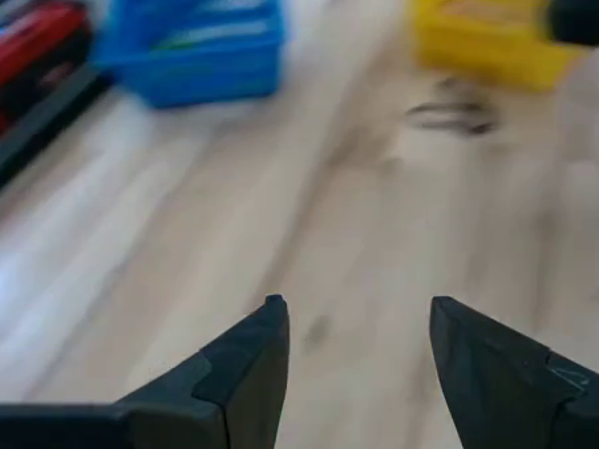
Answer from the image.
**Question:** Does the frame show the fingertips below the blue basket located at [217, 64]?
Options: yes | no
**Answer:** yes

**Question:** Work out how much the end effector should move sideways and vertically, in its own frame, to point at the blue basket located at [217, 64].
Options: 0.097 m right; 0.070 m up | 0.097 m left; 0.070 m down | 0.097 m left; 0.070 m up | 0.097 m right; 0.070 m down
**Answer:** 0.097 m left; 0.070 m up

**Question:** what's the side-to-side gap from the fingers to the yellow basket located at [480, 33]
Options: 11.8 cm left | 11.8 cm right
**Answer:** 11.8 cm right

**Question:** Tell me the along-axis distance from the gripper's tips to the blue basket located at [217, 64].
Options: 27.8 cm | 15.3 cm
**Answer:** 27.8 cm

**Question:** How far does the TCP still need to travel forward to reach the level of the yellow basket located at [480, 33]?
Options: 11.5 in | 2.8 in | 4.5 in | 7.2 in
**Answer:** 11.5 in

